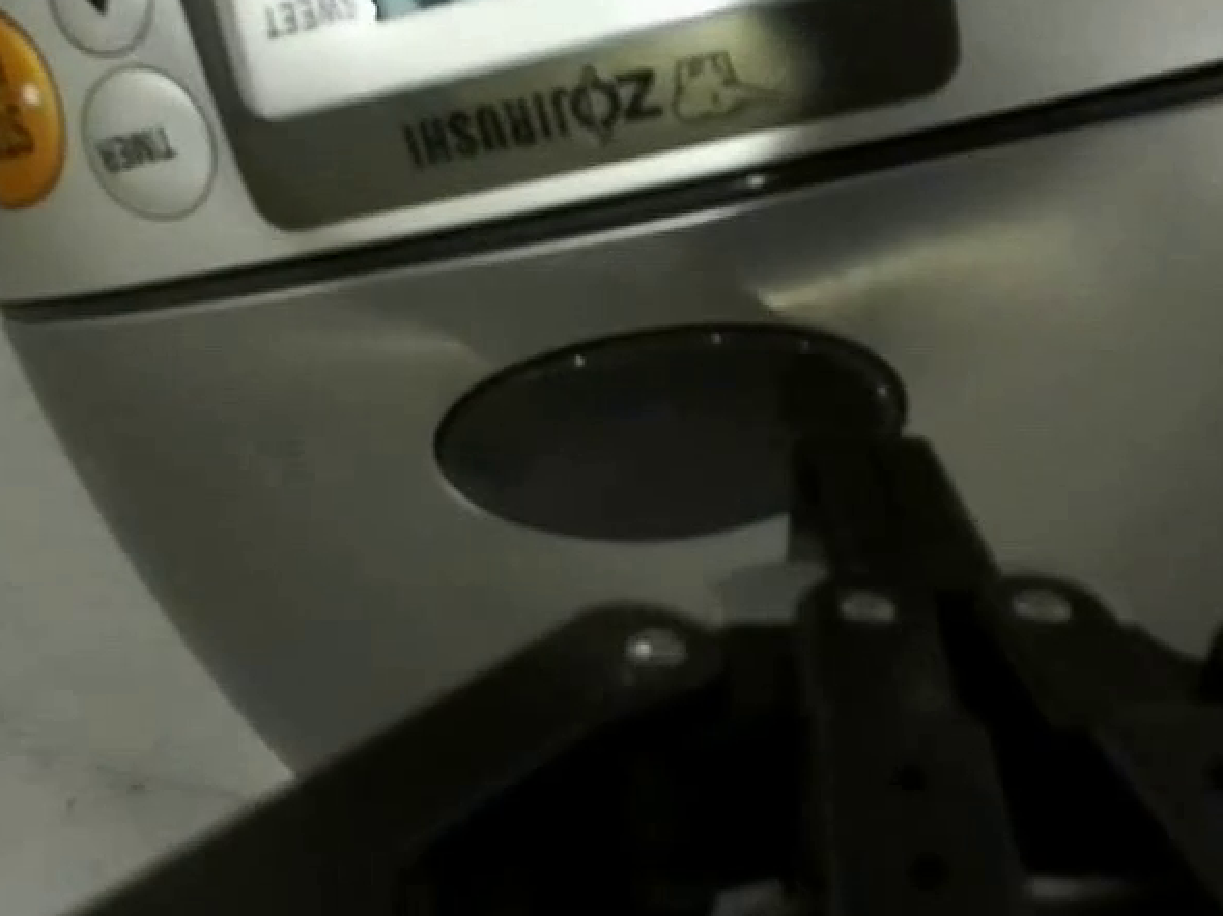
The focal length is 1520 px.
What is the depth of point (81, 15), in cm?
17.9
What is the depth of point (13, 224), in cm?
19.8
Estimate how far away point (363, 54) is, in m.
0.174
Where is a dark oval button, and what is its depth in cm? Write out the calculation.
Location: (620, 440)
Opposite edges: (440, 458), (904, 412)
Size in pixels = sqrt((904 - 440)**2 + (458 - 412)**2) = 466 px
True size ~ 5.8 cm
Distance from the camera = focal length * true size / size in pixels = 1520 * 5.8 / 466 = 18.9 cm
